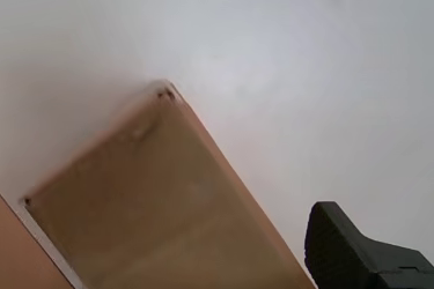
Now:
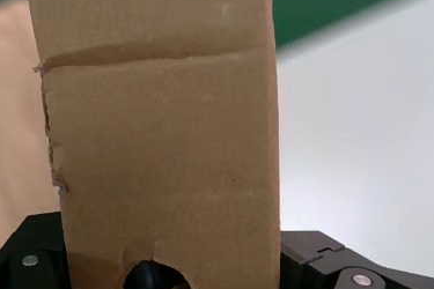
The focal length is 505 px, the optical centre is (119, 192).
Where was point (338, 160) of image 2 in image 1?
out of view
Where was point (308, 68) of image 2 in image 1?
out of view
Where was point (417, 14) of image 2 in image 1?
out of view
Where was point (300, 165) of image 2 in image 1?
out of view
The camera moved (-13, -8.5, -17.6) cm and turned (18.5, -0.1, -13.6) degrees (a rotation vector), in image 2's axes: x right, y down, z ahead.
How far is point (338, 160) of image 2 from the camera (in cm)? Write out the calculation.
Match in image 1: out of view, so can't triangulate
Depth by eye ≈ 51.3 cm
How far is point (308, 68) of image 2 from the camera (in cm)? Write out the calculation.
Match in image 1: out of view, so can't triangulate
Depth by eye ≈ 51.5 cm
